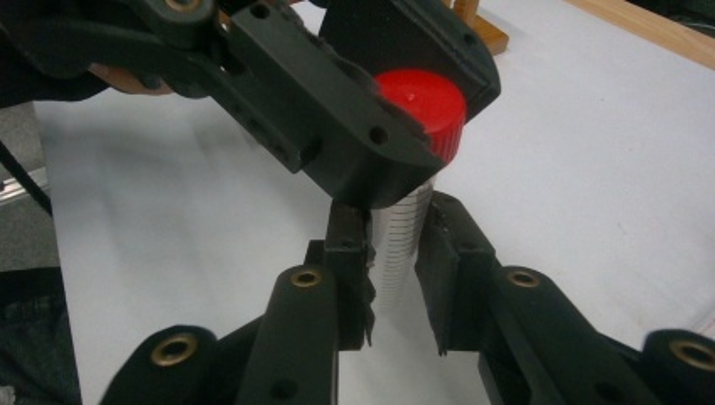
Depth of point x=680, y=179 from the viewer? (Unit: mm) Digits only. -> 244
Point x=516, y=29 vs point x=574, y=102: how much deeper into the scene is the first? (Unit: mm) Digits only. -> 65
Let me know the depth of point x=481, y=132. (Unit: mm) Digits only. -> 275
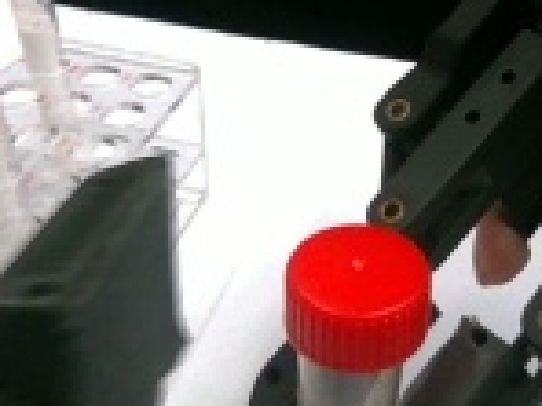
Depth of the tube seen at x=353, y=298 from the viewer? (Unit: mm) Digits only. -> 111
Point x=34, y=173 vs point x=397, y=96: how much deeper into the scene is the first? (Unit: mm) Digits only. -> 124
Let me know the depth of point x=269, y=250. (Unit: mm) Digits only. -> 359
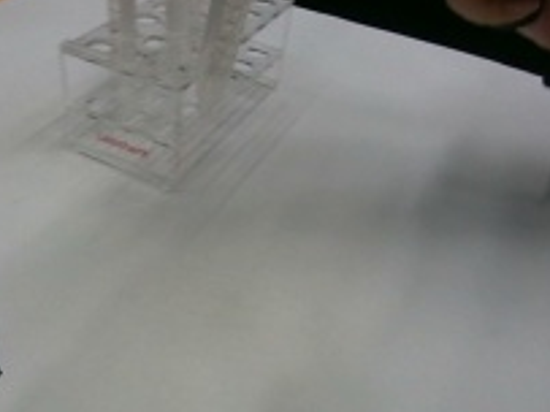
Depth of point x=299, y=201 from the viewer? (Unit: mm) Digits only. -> 365
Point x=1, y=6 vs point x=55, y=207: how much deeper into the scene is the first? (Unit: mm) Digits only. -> 180
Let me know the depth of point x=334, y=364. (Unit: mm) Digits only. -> 277
